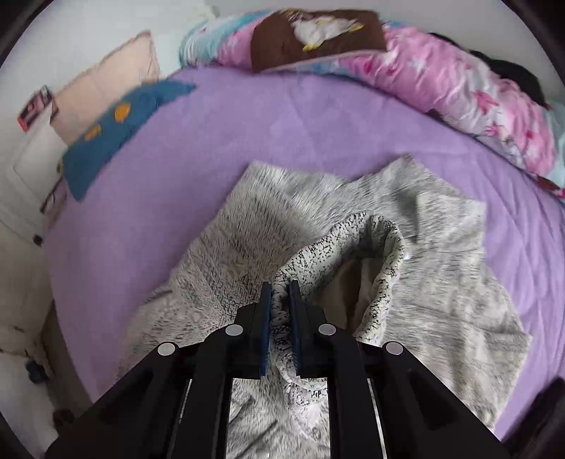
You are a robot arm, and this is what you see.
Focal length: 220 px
Prompt: Please tell me the depth of the spot at pixel (204, 116) as seen from the camera.
1: 38 centimeters
2: 76 centimeters
3: 54 centimeters
4: 27 centimeters
Response: 3

Prompt: the depth at the spot at pixel (163, 184)?
1: 94 centimeters
2: 43 centimeters
Response: 2

Prompt: How much farther off is the spot at pixel (423, 98) than the spot at pixel (277, 339)?
1: 52 centimeters
2: 26 centimeters
3: 208 centimeters
4: 104 centimeters
Response: 2

Prompt: Need depth of the spot at pixel (407, 157) from the camera.
1: 31 centimeters
2: 21 centimeters
3: 15 centimeters
Response: 1

Prompt: distance from camera to the spot at pixel (147, 208)?
1: 41 centimeters
2: 27 centimeters
Response: 1

Prompt: The spot at pixel (407, 157) and the spot at pixel (277, 339): distance?
1: 36 centimeters
2: 81 centimeters
3: 54 centimeters
Response: 1

